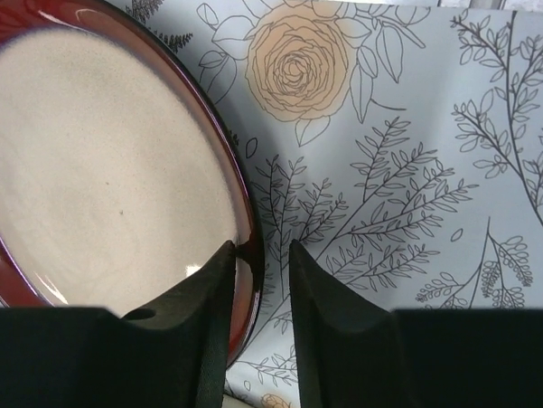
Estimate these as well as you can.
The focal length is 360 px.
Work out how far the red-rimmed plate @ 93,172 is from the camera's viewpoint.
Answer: 17 centimetres.
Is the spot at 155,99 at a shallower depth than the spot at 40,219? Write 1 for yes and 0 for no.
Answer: 1
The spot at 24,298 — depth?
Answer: 22 centimetres.
